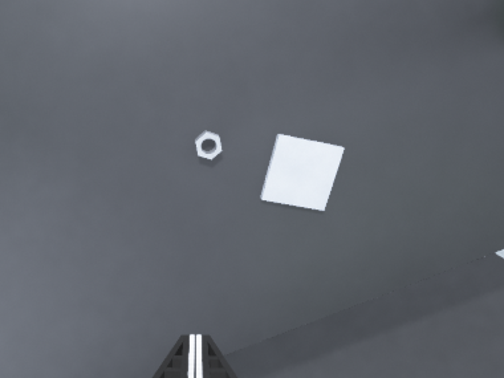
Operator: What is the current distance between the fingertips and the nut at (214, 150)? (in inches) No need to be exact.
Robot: 12 in.
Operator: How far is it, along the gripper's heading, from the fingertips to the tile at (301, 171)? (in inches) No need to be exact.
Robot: 12 in.
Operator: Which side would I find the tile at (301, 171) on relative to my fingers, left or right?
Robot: Right.
